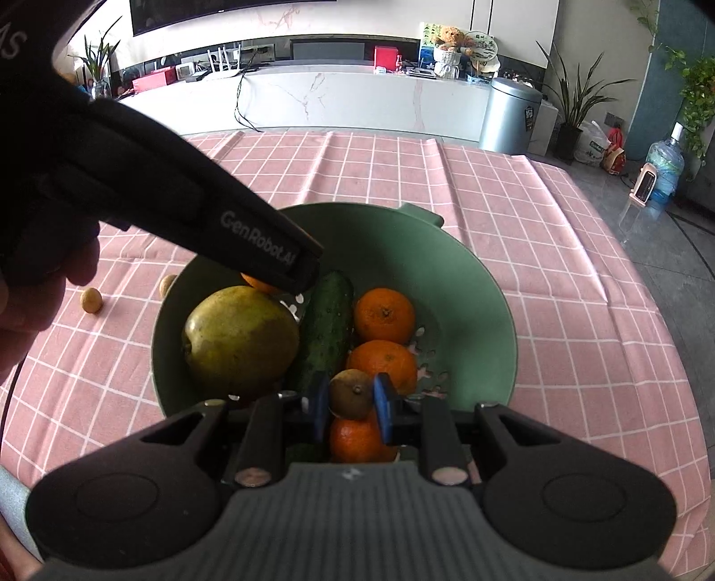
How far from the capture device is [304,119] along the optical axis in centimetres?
150.3

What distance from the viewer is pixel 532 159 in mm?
1454

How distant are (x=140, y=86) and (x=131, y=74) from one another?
25.6 cm

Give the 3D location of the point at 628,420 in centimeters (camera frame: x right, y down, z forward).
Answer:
(23.2, 10.1, 19.7)

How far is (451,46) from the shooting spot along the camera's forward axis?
125.2 centimetres

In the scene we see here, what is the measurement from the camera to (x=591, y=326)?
0.856 feet

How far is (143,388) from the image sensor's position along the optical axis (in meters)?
0.21

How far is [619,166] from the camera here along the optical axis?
1478 mm

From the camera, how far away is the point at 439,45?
1283 millimetres

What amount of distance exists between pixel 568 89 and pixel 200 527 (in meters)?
2.14

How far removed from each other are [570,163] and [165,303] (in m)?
2.07

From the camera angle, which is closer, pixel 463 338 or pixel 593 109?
pixel 463 338

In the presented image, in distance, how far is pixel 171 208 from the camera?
0.06 metres

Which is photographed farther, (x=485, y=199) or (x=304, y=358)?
(x=485, y=199)

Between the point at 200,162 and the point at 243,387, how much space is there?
0.13 metres

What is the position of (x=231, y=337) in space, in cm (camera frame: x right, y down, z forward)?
(-6.0, 1.8, 15.7)

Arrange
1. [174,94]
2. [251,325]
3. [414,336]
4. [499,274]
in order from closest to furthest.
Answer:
[251,325] < [414,336] < [499,274] < [174,94]
